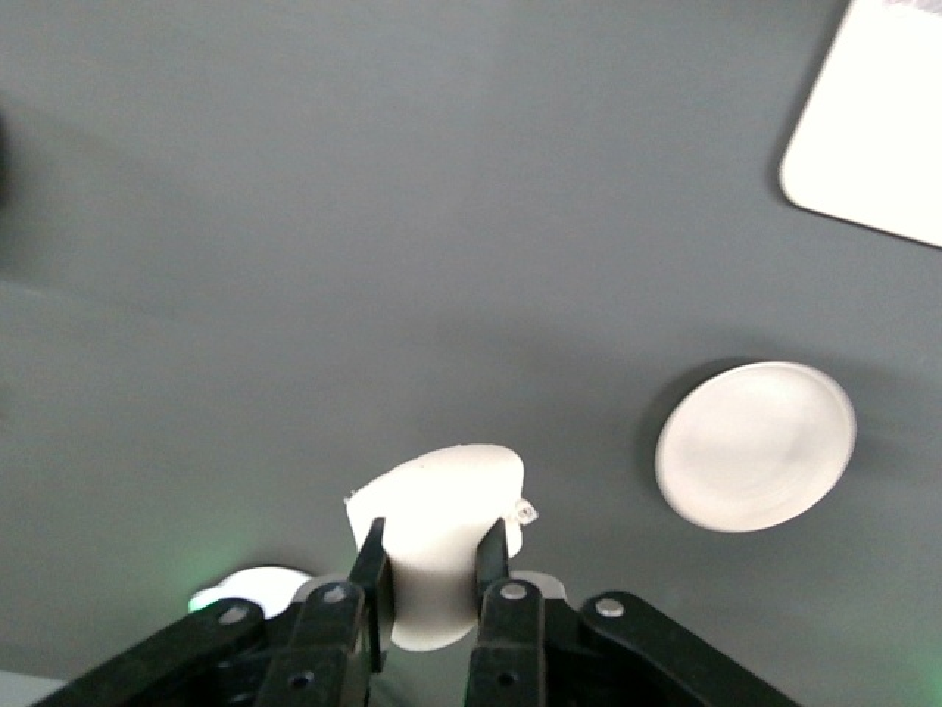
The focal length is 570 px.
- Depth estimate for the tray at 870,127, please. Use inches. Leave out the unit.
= 19.3
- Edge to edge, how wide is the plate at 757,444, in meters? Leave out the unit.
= 0.208
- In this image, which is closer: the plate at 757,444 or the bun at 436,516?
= bun
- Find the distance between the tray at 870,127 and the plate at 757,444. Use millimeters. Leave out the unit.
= 316
